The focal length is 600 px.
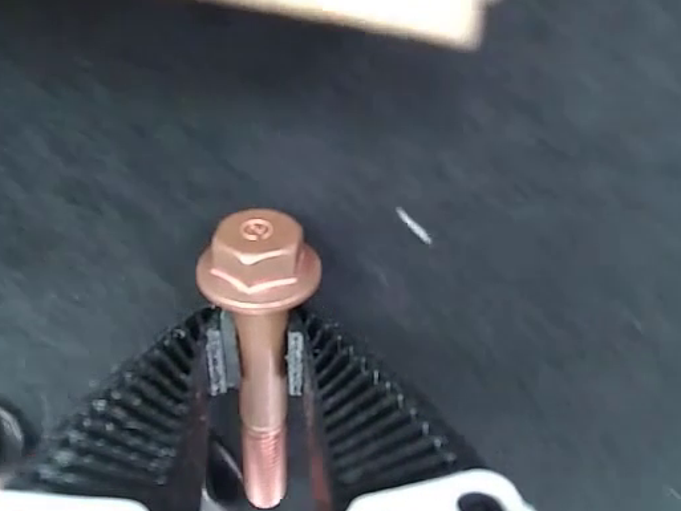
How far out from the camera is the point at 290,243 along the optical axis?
11.4 centimetres

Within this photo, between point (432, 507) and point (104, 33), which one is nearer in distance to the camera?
point (432, 507)

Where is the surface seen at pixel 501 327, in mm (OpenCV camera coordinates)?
(38, 17, 143)

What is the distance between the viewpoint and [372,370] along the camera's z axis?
0.107m

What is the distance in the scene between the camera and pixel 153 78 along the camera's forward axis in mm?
115

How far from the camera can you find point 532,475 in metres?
0.165

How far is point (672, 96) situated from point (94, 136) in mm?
114

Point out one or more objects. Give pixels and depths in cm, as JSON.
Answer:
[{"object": "copper bolt", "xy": [256, 274], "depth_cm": 11.3}]

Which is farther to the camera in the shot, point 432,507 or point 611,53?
point 611,53

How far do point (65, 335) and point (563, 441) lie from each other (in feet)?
0.422

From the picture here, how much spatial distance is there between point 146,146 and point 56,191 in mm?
23

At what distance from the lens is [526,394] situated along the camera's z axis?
0.499 feet

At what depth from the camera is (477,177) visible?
0.124 meters

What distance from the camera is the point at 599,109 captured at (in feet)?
0.384

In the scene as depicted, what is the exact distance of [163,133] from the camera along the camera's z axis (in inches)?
4.74

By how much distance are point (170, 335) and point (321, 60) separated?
0.060 meters

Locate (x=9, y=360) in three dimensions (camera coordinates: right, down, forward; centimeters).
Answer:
(-8.3, 2.6, 14.9)

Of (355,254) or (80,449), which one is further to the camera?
(355,254)
